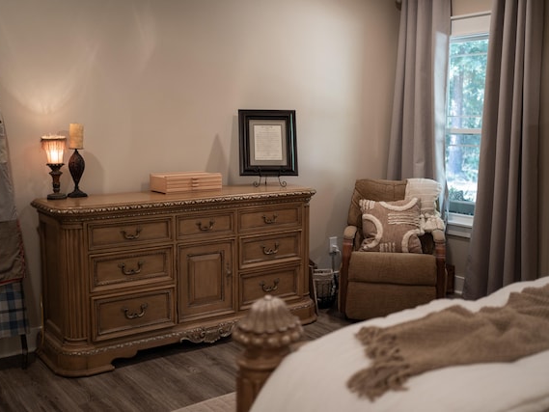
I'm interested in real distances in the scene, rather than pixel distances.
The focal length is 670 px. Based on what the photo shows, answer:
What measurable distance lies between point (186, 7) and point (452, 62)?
7.05 feet

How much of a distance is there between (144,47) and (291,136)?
1.13m

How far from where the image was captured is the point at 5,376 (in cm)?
354

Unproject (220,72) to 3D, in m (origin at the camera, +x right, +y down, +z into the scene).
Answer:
(-0.36, -0.89, 4.46)

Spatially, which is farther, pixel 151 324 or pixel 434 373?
pixel 151 324

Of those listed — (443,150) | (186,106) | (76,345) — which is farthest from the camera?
(443,150)

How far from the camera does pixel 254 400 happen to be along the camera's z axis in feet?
6.16

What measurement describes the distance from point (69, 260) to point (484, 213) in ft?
9.22

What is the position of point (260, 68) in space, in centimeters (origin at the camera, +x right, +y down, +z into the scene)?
(-9, -96, 465)

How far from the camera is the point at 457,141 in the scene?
5.19m

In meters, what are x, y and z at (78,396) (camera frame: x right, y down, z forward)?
(-0.97, 0.94, 3.31)

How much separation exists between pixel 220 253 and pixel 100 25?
5.02 ft

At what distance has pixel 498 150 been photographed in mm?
4529

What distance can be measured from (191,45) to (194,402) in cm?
227

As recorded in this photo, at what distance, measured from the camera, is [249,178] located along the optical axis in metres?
4.67

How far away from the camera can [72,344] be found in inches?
140

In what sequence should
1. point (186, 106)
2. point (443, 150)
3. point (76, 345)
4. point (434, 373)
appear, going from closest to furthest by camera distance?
point (434, 373) → point (76, 345) → point (186, 106) → point (443, 150)

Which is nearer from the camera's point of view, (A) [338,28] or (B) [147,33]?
(B) [147,33]

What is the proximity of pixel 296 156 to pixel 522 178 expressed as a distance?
1515 mm

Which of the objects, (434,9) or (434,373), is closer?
(434,373)

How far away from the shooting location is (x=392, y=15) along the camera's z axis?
17.6 ft

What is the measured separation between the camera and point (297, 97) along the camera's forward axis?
16.0ft

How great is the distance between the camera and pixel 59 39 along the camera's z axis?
151 inches
